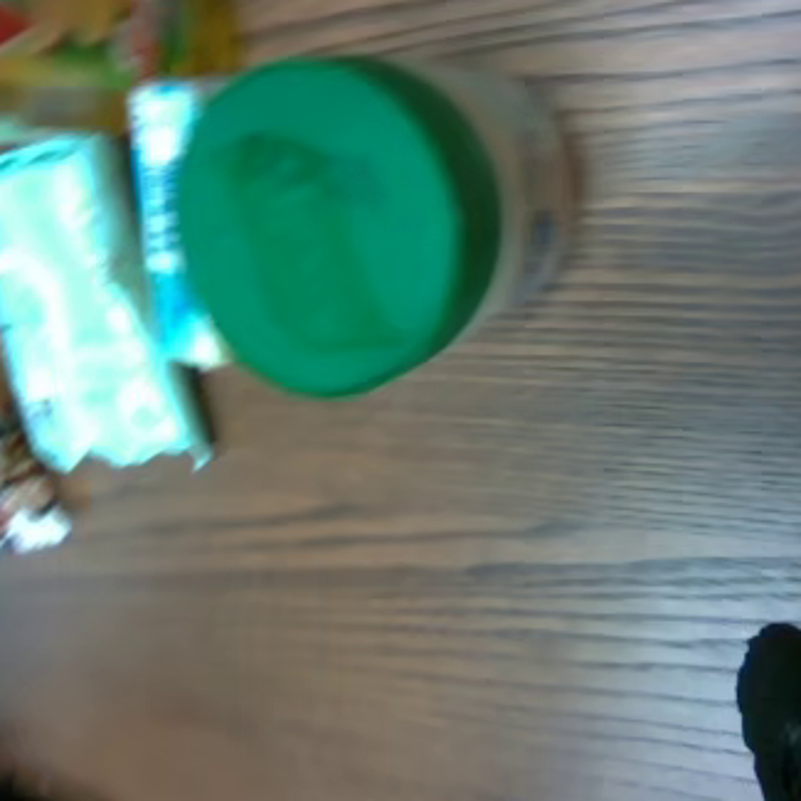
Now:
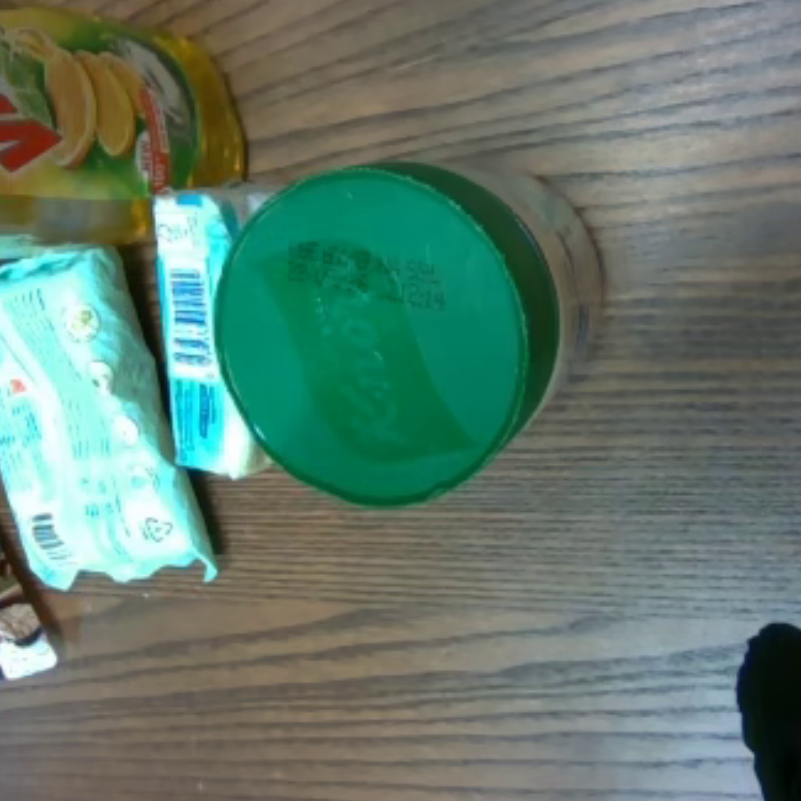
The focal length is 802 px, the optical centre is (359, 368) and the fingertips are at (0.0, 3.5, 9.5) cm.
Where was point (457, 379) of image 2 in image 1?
[390, 276]
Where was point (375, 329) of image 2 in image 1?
[317, 224]
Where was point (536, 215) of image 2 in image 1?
[494, 116]
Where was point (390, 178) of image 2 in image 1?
[335, 72]
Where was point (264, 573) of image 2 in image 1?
[253, 464]
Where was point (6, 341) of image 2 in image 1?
[10, 228]
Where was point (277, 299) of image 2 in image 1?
[226, 192]
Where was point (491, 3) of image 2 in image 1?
out of view
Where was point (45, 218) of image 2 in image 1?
[27, 105]
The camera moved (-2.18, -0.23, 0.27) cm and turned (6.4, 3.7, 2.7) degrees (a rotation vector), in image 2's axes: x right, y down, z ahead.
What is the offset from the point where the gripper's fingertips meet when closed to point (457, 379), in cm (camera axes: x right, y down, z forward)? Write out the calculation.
In image 1: (390, 276)
Lens distortion: small
With the camera's turn undone = (390, 276) rotated by (-6.4, -3.7, -2.7) degrees = (336, 366)
Shift in x = 336 - 457 = -121 px
Pixels from centre = 336 - 359 = -23 px
Depth = (focal length × move right - pixels from centre × move ahead) / shift = (802 × (-2.18) - (-23) × 0.27) / (-121) = (-1748.36 - (-6.21)) / (-121) = -1742.15 / (-121) = 14.4 cm
Right of the camera = (x - centre x) × depth / focal length = (457 - 359) × 14.4 / 802 = 1.8 cm
Down from the camera = (y - centre y) × depth / focal length = (379 - 368) × 14.4 / 802 = 0.2 cm
Offset = (right, down, depth) - fingertips = (1.8, 0.2, 14.4) - (0.0, 3.5, 9.5) = (1.8, -3.3, 4.9) cm
Would the fingertips close on that exact spot? no
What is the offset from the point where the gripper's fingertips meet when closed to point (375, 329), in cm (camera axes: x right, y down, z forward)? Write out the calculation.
In image 1: (317, 224)
Lens distortion: small
With the camera's turn undone = (317, 224) rotated by (-6.4, -3.7, -2.7) degrees = (261, 318)
Shift in x = 261 - 375 = -114 px
Pixels from centre = 261 - 359 = -98 px
Depth = (focal length × move right - pixels from centre × move ahead) / shift = (802 × (-2.18) - (-98) × 0.27) / (-114) = (-1748.36 - (-26.46)) / (-114) = -1721.9 / (-114) = 15.1 cm
Right of the camera = (x - centre x) × depth / focal length = (375 - 359) × 15.1 / 802 = 0.3 cm
Down from the camera = (y - centre y) × depth / focal length = (329 - 368) × 15.1 / 802 = -0.7 cm
Offset = (right, down, depth) - fingertips = (0.3, -0.7, 15.1) - (0.0, 3.5, 9.5) = (0.3, -4.2, 5.6) cm
Would the fingertips close on that exact spot? no
